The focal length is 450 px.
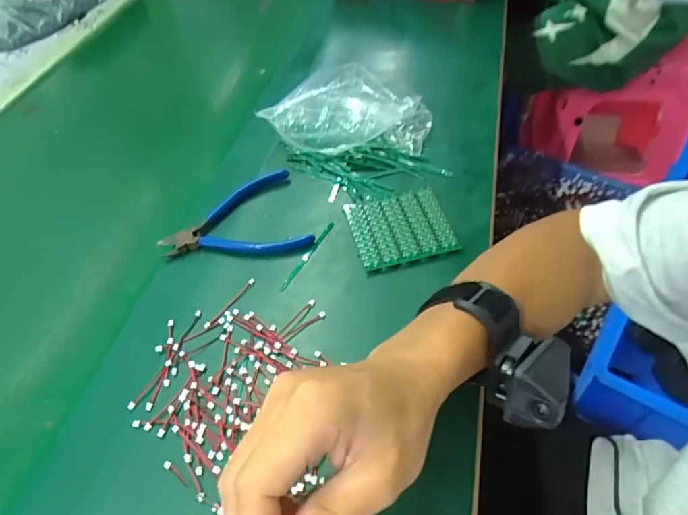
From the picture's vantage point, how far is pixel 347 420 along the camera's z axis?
18.6 centimetres

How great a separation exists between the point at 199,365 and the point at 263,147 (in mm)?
298

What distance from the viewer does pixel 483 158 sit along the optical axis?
0.493 meters

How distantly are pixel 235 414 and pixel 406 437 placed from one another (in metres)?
0.167

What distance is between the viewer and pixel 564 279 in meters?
0.343

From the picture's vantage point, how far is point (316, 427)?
17.9 centimetres

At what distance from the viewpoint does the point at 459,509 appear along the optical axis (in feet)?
1.067

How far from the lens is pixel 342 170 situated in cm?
48.0

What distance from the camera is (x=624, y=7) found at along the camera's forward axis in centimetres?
93.0

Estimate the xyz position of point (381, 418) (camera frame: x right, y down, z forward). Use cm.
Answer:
(1.6, 7.0, 19.6)

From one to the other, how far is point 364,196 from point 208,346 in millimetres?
208

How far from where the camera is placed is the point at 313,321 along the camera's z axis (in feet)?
1.218

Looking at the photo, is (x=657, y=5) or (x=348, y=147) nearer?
(x=348, y=147)

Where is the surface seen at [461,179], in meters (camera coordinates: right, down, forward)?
(0.122, -0.081, 0.469)

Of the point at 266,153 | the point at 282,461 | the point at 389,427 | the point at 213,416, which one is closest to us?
the point at 282,461

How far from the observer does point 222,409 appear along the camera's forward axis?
1.085 feet

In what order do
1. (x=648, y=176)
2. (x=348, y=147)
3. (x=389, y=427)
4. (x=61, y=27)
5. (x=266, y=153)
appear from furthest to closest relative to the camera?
(x=648, y=176), (x=61, y=27), (x=266, y=153), (x=348, y=147), (x=389, y=427)

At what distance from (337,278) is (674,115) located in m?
1.108

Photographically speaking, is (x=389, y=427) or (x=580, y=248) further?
(x=580, y=248)

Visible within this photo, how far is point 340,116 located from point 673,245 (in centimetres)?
34.6

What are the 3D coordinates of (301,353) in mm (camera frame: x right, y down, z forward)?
(-34, 76, 357)

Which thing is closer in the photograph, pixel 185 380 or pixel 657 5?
pixel 185 380

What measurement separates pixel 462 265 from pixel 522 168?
0.727 metres
